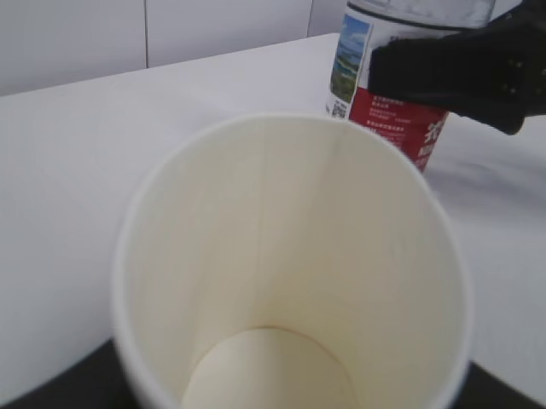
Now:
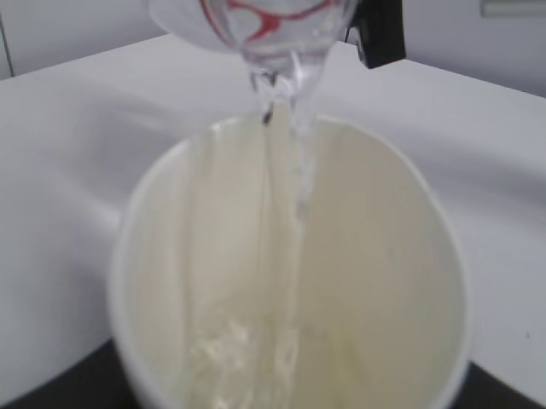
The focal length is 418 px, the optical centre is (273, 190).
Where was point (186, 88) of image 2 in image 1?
[290, 89]
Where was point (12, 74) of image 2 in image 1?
[147, 65]
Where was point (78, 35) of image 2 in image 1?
[200, 38]
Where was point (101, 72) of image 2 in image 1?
[218, 70]
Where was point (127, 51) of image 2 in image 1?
[239, 56]
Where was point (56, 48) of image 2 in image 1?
[183, 48]
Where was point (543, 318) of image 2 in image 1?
out of view
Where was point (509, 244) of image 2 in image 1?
out of view
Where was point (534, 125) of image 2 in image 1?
out of view
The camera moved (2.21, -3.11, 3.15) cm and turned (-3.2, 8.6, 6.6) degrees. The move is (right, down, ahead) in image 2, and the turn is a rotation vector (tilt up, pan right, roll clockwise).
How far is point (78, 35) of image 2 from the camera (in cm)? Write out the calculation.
In image 1: (200, 38)
Lens distortion: small
Without the rotation = (200, 38) rotated by (3.2, -8.6, -6.6) degrees = (111, 18)
Disparity in x = 111 − 78 = 33 px
Pixels from centre = 111 − 273 = -162 px
Depth = (focal length × move right − pixels from centre × move ahead) ÷ disparity = (418 × 2.21 − (-162) × 3.15) ÷ 33 = (923.78 − (-510.3)) ÷ 33 = 1434.08 ÷ 33 = 43.5 cm
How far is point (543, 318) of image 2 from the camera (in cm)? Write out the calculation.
In image 1: out of view, so can't triangulate
Estimated depth ≈ 22.0 cm
